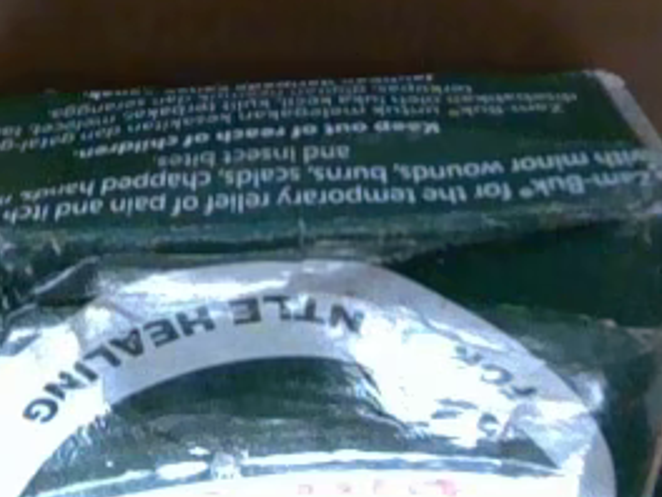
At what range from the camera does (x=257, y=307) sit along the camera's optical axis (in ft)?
0.188

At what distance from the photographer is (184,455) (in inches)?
2.42

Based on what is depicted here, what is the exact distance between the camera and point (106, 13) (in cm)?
7.1

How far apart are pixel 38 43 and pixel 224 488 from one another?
0.043 meters

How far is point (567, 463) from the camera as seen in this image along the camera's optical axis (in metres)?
0.063

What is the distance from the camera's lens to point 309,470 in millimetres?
63

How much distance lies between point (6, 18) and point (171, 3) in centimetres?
1.5

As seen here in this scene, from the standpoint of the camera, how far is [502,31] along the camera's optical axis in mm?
74

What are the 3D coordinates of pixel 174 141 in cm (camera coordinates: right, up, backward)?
(-1.3, 0.9, -6.4)

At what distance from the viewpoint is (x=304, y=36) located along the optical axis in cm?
7.3

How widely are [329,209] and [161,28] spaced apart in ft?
0.089

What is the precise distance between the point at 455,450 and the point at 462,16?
0.123ft

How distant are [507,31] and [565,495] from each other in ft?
0.130

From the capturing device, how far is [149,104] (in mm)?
68

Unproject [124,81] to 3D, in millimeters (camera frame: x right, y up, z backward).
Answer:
(-20, 16, -75)

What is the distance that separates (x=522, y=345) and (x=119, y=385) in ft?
0.096

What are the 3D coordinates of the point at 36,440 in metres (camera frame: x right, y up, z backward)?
(-0.022, -0.014, -0.061)

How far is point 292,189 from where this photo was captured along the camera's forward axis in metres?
0.060
